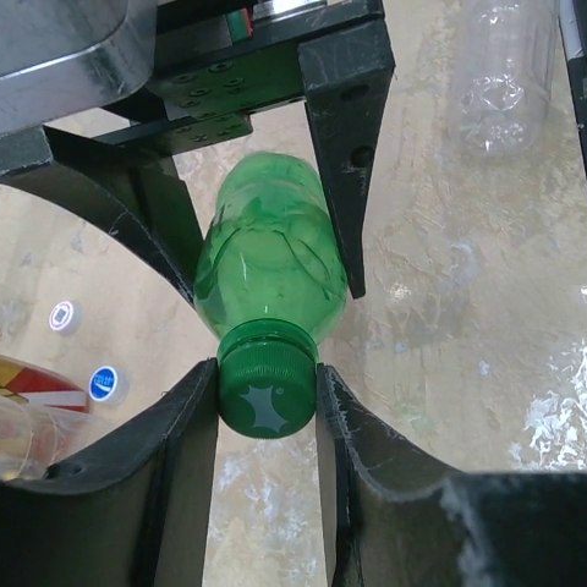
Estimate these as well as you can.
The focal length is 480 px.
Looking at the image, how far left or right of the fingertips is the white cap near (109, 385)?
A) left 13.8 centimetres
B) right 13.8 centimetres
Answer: A)
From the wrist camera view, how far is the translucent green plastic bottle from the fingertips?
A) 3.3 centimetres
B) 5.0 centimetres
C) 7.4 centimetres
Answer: A)
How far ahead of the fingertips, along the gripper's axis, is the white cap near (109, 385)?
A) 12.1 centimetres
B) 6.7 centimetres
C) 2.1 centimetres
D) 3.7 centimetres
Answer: A)
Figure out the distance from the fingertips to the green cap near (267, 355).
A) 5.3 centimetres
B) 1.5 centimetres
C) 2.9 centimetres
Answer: B)
